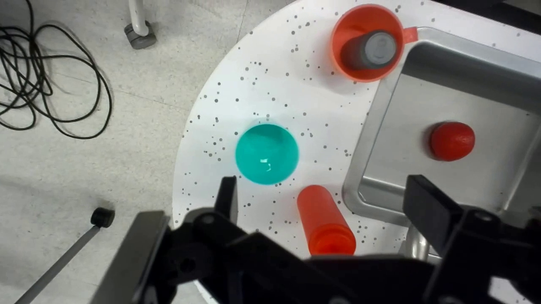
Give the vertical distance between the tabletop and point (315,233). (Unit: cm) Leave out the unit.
9.0
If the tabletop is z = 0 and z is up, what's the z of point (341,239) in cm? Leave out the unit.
9.7
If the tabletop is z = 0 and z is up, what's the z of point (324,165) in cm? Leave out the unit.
0.0
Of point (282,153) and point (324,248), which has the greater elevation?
point (324,248)
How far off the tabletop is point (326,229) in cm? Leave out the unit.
9.0
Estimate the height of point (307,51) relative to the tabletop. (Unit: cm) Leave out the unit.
0.0
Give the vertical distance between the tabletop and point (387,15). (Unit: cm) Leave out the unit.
4.2
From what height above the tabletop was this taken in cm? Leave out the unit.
29.3
